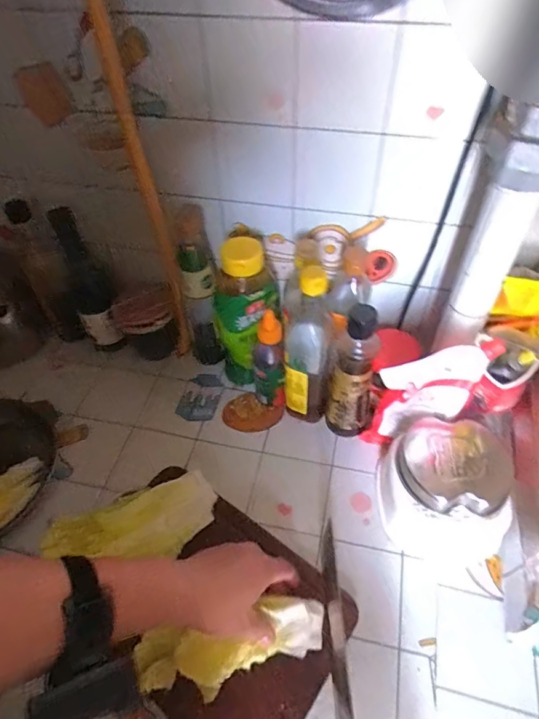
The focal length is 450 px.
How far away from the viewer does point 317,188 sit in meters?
0.56

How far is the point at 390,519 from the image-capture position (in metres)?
0.57

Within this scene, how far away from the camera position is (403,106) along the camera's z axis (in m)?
0.48

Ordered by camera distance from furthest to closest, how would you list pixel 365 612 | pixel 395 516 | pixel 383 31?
pixel 395 516 → pixel 365 612 → pixel 383 31

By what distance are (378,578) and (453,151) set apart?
1.621 feet

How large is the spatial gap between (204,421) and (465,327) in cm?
38.7

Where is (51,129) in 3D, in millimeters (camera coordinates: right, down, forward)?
(-273, -289, 564)

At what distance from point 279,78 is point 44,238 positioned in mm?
402

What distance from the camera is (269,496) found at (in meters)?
0.61

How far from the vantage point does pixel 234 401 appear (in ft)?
2.30

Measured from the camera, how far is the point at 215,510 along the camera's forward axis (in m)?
0.55

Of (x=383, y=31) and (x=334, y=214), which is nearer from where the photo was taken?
(x=383, y=31)

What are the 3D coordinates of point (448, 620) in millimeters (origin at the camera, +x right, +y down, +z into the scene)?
(198, 288, 497)

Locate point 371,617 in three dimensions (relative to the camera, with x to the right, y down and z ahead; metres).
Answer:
(0.115, 0.290, 0.504)

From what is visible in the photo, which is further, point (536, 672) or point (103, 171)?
point (103, 171)

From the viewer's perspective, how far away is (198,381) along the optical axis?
0.72 metres

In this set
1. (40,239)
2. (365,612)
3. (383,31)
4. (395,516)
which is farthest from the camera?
(40,239)

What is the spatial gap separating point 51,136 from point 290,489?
0.55m

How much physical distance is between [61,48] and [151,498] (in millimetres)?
588

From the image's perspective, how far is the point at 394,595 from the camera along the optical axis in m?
0.52

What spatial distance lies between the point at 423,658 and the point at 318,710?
0.12 metres

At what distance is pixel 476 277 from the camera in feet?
1.63

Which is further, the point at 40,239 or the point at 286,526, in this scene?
the point at 40,239
